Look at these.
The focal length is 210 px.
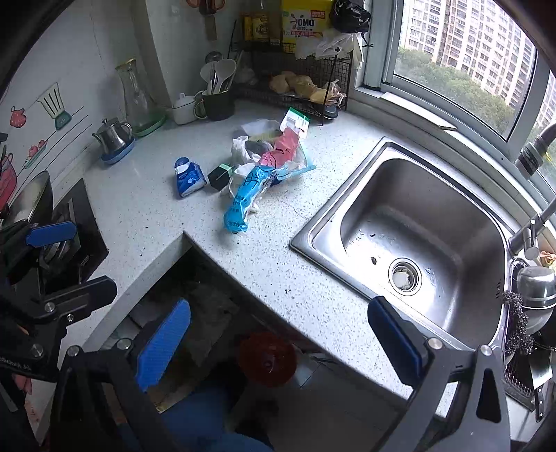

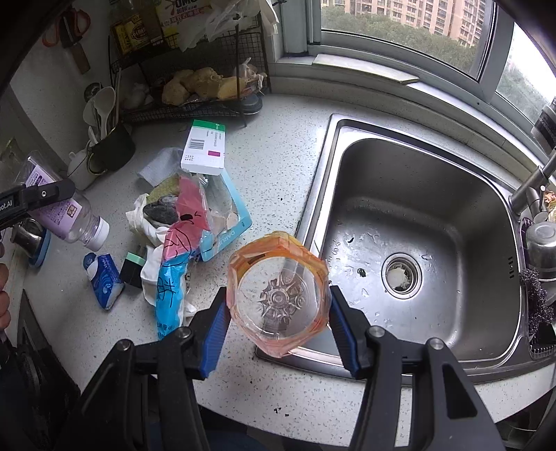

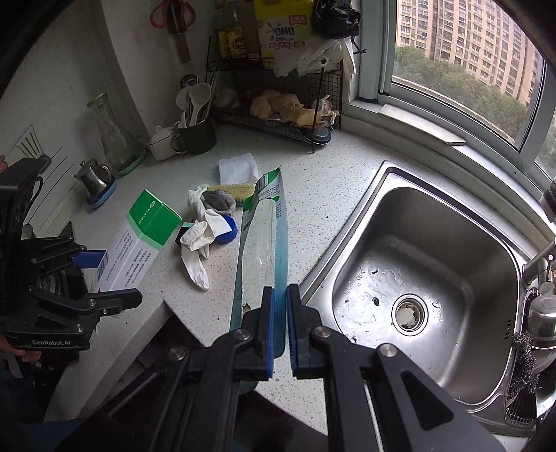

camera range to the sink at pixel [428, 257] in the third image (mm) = 457
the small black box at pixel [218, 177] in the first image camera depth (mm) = 349
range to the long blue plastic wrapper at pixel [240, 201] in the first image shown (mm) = 284
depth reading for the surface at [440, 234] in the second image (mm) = 423
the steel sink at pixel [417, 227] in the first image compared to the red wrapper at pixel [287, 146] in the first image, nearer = red wrapper
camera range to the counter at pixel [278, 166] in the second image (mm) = 297
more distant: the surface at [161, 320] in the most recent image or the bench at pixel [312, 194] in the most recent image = bench at pixel [312, 194] in the most recent image
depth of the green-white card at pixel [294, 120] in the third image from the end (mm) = 406
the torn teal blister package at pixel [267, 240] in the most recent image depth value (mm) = 153
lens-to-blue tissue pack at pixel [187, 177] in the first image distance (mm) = 357
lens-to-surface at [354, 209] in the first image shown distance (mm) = 400
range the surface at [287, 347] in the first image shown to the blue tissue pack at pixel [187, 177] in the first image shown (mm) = 683
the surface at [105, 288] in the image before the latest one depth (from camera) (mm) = 208
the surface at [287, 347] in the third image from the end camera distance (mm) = 737
